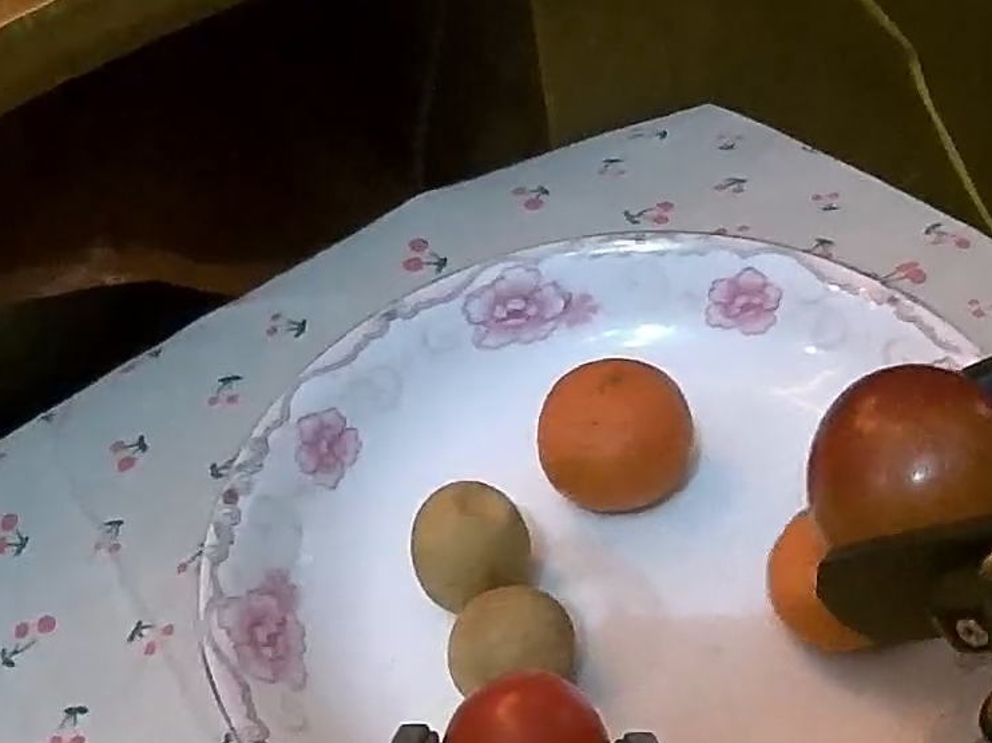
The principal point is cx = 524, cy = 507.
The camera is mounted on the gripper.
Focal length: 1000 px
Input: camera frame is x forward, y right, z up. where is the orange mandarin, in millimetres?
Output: (212, 19, 18)
